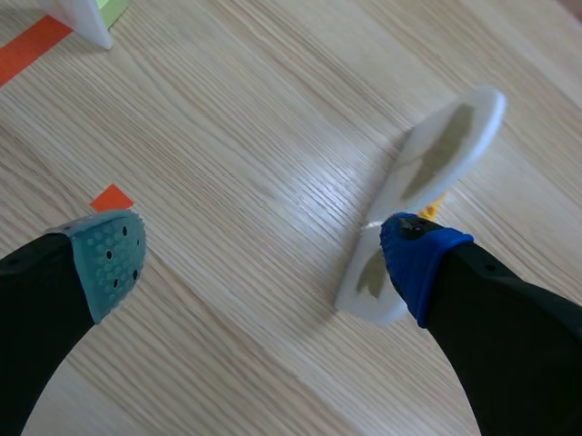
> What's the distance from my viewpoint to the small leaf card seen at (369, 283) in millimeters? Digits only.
221
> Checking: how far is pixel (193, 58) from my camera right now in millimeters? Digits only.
260
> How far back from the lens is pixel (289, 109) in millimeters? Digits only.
268
